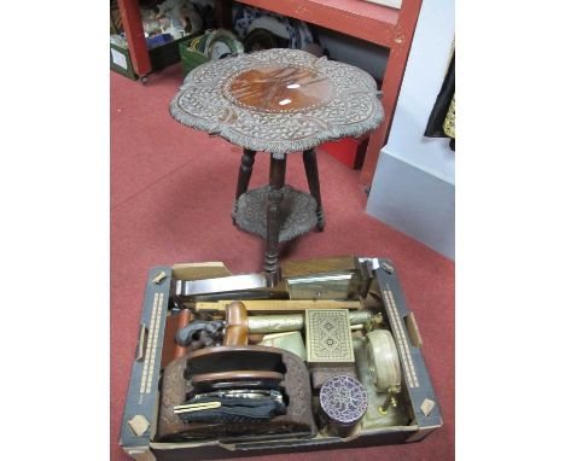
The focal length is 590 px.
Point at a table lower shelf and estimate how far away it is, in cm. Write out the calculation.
Location: (289, 213)
Edge pixels: (233, 211), (315, 214)
Apparent size = sqrt((315 - 233)**2 + (214 - 211)**2) = 82 px
Actual size ~ 23.2 cm
Depth = focal length * actual size / apparent size = 590 * 23.2 / 82 = 166.9 cm
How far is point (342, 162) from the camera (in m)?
2.03
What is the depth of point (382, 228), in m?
1.77
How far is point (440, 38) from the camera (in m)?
1.39
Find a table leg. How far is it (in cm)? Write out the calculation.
Location: (274, 219)
Edge pixels: (271, 286), (277, 155)
Apparent size = sqrt((277 - 271)**2 + (286 - 155)**2) = 131 px
Actual size ~ 31.9 cm
Depth = focal length * actual size / apparent size = 590 * 31.9 / 131 = 143.7 cm
